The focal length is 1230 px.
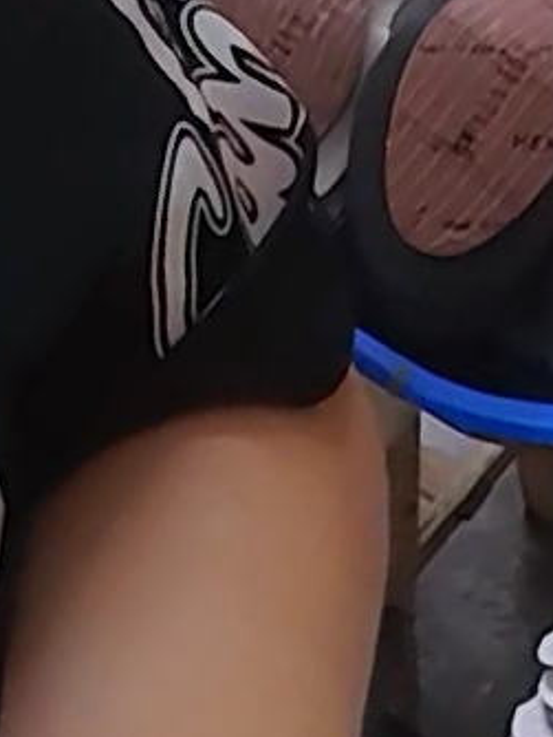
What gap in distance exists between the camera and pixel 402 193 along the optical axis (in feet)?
1.694

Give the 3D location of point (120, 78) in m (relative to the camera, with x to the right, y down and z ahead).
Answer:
(-0.035, -0.064, 0.271)

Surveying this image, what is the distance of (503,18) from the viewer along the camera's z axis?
0.521 meters

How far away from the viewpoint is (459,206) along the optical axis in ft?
1.669

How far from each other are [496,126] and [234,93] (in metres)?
0.212

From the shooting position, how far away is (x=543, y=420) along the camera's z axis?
49.6 cm

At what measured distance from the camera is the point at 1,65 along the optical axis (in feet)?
0.826

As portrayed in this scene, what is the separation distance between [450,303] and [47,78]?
30.0 centimetres

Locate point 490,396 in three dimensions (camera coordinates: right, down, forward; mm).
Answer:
(86, 11, 497)

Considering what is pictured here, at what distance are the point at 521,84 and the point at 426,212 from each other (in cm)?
6.5

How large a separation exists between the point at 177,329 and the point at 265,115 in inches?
2.80

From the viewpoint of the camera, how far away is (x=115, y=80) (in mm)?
270

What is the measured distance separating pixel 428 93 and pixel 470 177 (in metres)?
0.040

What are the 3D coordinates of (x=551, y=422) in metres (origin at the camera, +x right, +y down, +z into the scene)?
(0.110, 0.021, 0.495)

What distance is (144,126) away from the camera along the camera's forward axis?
0.906 feet

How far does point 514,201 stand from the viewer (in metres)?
0.502

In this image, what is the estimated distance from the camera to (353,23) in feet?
1.764
